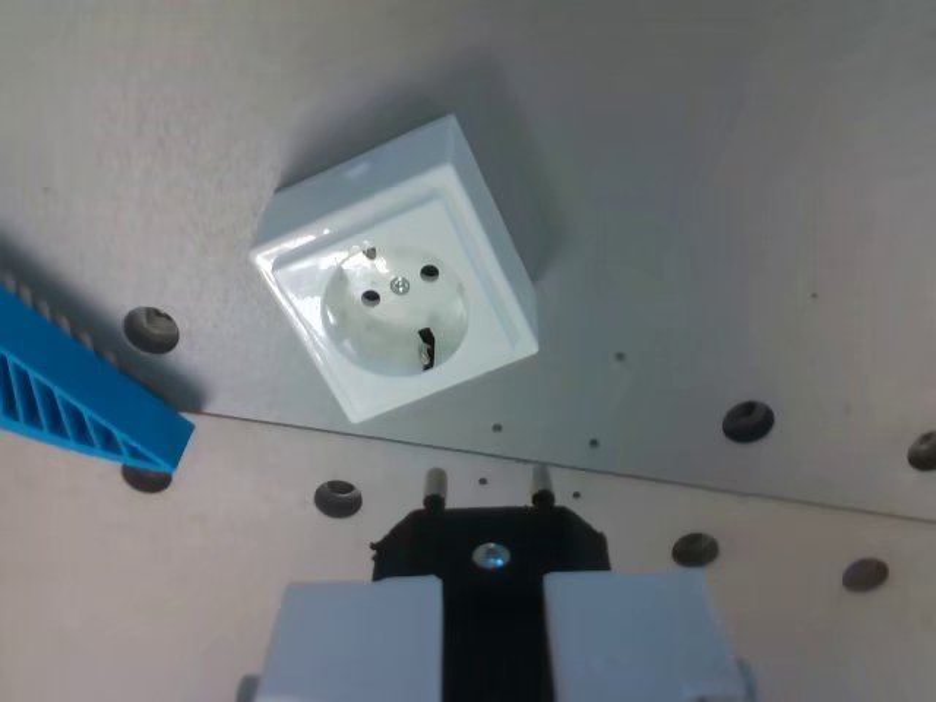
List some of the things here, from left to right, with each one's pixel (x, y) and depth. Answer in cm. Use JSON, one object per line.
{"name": "blue plastic part", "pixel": [54, 389], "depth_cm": 27.6}
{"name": "white power socket", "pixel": [397, 268], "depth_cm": 25.5}

